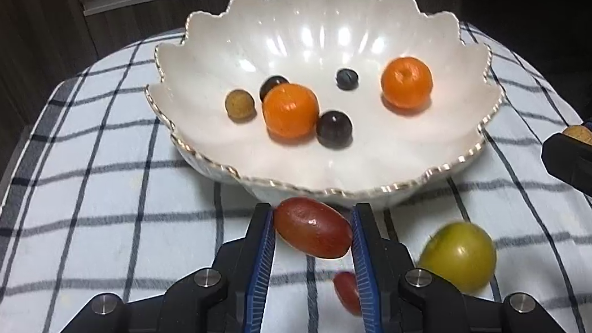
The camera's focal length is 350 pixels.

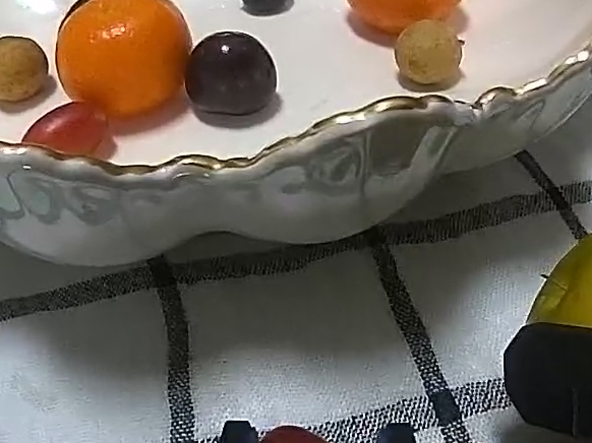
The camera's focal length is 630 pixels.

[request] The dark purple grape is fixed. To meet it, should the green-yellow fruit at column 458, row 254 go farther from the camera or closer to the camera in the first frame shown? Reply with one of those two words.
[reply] farther
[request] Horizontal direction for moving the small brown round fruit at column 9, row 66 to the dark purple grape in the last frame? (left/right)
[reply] right
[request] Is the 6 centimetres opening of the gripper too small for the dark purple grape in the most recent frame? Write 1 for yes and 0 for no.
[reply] 0
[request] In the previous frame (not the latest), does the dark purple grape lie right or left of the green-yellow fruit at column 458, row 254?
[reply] left
